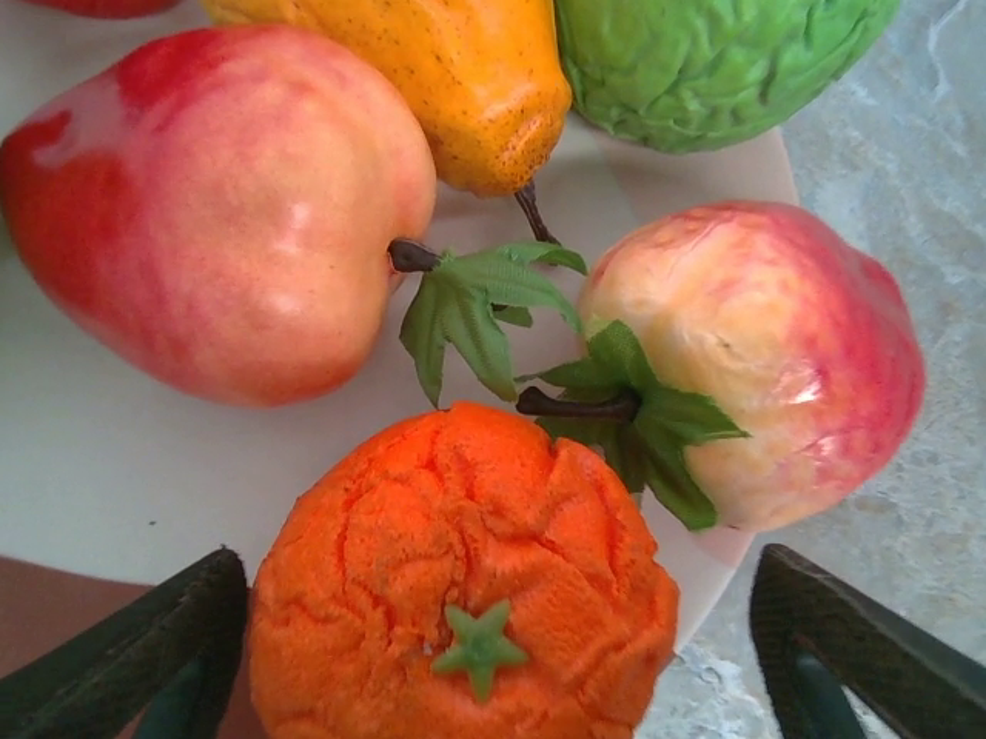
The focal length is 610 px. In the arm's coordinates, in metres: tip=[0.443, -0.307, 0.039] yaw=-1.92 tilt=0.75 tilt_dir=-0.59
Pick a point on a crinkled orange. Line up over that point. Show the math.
Crinkled orange: at (462, 585)
Where the gripper would land: (499, 580)
Gap right in the picture ≈ -0.010 m
Gap up in the picture ≈ 0.002 m
Picture right, in the arm's axes = (cos(yaw), sin(yaw)) = (cos(-1.92), sin(-1.92)) = (-0.342, -0.940)
Picture up, in the arm's axes = (-sin(yaw), cos(yaw)) = (0.940, -0.342)
Move = gap right · picture right + gap up · picture up = -0.010 · (-0.342, -0.940) + 0.002 · (0.940, -0.342) = (0.005, 0.009) m
Target = tip + move = (0.443, -0.307) + (0.005, 0.009) = (0.448, -0.298) m
Distance to move = √(0.005² + 0.009²) = 0.010 m
Lined up already (within 0.02 m)? 0.010 < 0.02, so yes
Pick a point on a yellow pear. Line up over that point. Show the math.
Yellow pear: at (447, 77)
Where the gripper would land: (499, 580)
Gap right in the picture ≈ -0.011 m
Gap up in the picture ≈ 0.083 m
Picture right, in the arm's axes = (cos(yaw), sin(yaw)) = (cos(-1.92), sin(-1.92)) = (-0.342, -0.940)
Picture up, in the arm's axes = (-sin(yaw), cos(yaw)) = (0.940, -0.342)
Move = gap right · picture right + gap up · picture up = -0.011 · (-0.342, -0.940) + 0.083 · (0.940, -0.342) = (0.082, -0.018) m
Target = tip + move = (0.443, -0.307) + (0.082, -0.018) = (0.525, -0.325) m
Distance to move = √(0.082² + (-0.018)²) = 0.084 m
Lined up already (within 0.02 m)? 0.084 ≥ 0.02, so no
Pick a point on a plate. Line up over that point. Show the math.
Plate: at (93, 493)
Where the gripper would land: (499, 580)
Gap right in the picture ≈ -0.071 m
Gap up in the picture ≈ 0.014 m
Picture right, in the arm's axes = (cos(yaw), sin(yaw)) = (cos(-1.92), sin(-1.92)) = (-0.342, -0.940)
Picture up, in the arm's axes = (-sin(yaw), cos(yaw)) = (0.940, -0.342)
Move = gap right · picture right + gap up · picture up = -0.071 · (-0.342, -0.940) + 0.014 · (0.940, -0.342) = (0.037, 0.062) m
Target = tip + move = (0.443, -0.307) + (0.037, 0.062) = (0.480, -0.245) m
Distance to move = √(0.037² + 0.062²) = 0.072 m
Lined up already (within 0.02 m)? 0.072 ≥ 0.02, so no
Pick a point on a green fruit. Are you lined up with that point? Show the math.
Green fruit: at (709, 62)
Where the gripper would land: (499, 580)
Gap right in the picture ≈ 0.033 m
Gap up in the picture ≈ 0.085 m
Picture right, in the arm's axes = (cos(yaw), sin(yaw)) = (cos(-1.92), sin(-1.92)) = (-0.342, -0.940)
Picture up, in the arm's axes = (-sin(yaw), cos(yaw)) = (0.940, -0.342)
Move = gap right · picture right + gap up · picture up = 0.033 · (-0.342, -0.940) + 0.085 · (0.940, -0.342) = (0.069, -0.060) m
Target = tip + move = (0.443, -0.307) + (0.069, -0.060) = (0.512, -0.367) m
Distance to move = √(0.069² + (-0.060)²) = 0.091 m
Lined up (within 0.02 m)? 0.091 ≥ 0.02, so no
